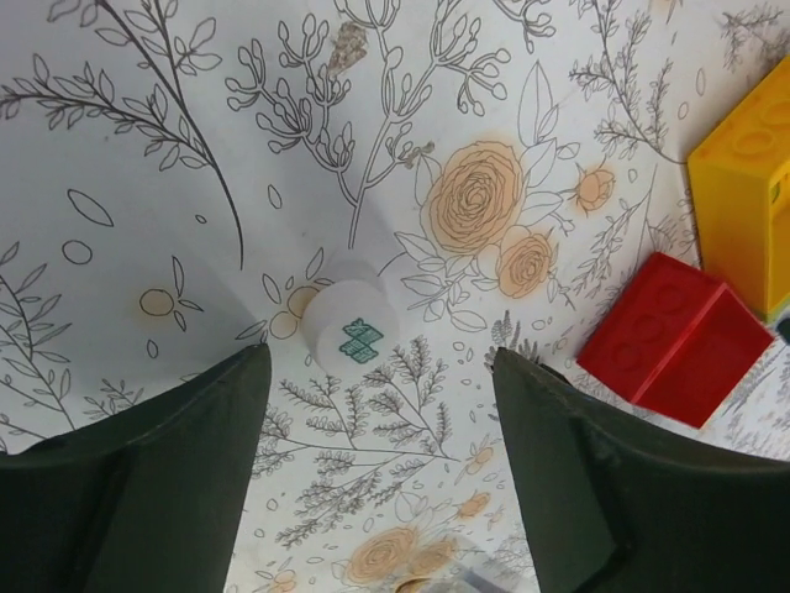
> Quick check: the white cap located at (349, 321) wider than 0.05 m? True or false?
False.
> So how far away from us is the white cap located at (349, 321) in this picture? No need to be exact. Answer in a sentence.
The white cap located at (349, 321) has a depth from the camera of 15 cm.
